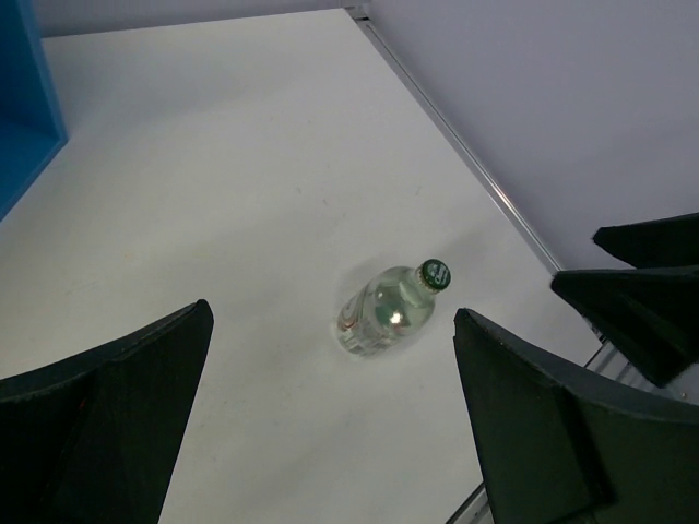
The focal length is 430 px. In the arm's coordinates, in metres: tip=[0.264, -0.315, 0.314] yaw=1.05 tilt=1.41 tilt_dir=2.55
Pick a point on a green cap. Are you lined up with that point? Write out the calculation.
Green cap: pixel (435, 273)
Going straight down, the gripper lands at: (218, 431)
Gap right in the picture ≈ 0.131 m
Gap up in the picture ≈ 0.107 m
Picture right, in the arm's axes = (cos(yaw), sin(yaw)) = (cos(1.05), sin(1.05)) = (0.498, 0.867)
Picture up, in the arm's axes = (-sin(yaw), cos(yaw)) = (-0.867, 0.498)
Move = gap right · picture right + gap up · picture up = 0.131 · (0.498, 0.867) + 0.107 · (-0.867, 0.498) = (-0.028, 0.167) m
Target = tip + move = (0.264, -0.315) + (-0.028, 0.167) = (0.236, -0.148) m
Length of the move = √((-0.028)² + 0.167²) = 0.169 m
Lined up (within 0.02 m)? 0.169 ≥ 0.02, so no
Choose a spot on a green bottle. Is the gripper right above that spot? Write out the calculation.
Green bottle: pixel (394, 305)
Going straight down, the gripper lands at: (218, 431)
Gap right in the picture ≈ 0.118 m
Gap up in the picture ≈ 0.095 m
Picture right, in the arm's axes = (cos(yaw), sin(yaw)) = (cos(1.05), sin(1.05)) = (0.498, 0.867)
Picture up, in the arm's axes = (-sin(yaw), cos(yaw)) = (-0.867, 0.498)
Move = gap right · picture right + gap up · picture up = 0.118 · (0.498, 0.867) + 0.095 · (-0.867, 0.498) = (-0.024, 0.150) m
Target = tip + move = (0.264, -0.315) + (-0.024, 0.150) = (0.240, -0.165) m
Length of the move = √((-0.024)² + 0.150²) = 0.152 m
Lined up (within 0.02 m)? 0.152 ≥ 0.02, so no
